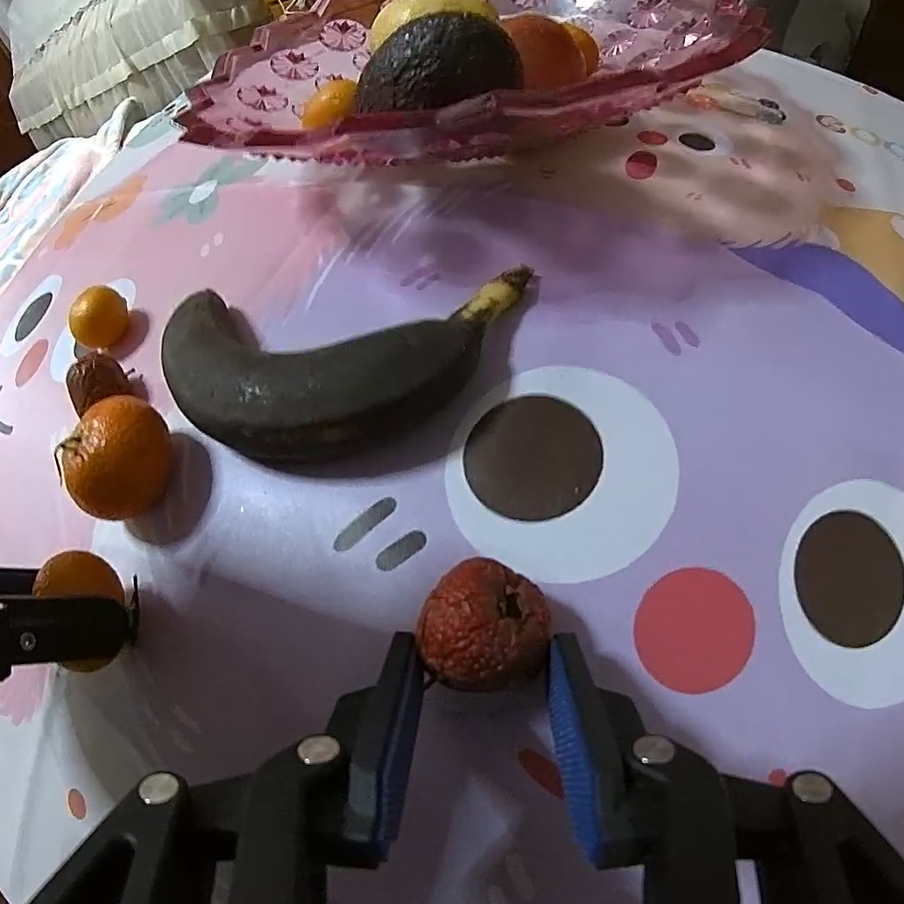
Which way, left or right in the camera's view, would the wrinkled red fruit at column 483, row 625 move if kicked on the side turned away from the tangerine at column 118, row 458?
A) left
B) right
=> A
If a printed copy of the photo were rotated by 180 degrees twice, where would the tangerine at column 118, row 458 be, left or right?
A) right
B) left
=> B
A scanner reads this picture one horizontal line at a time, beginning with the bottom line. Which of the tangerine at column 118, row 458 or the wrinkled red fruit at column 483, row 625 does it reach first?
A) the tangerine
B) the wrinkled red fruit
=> B
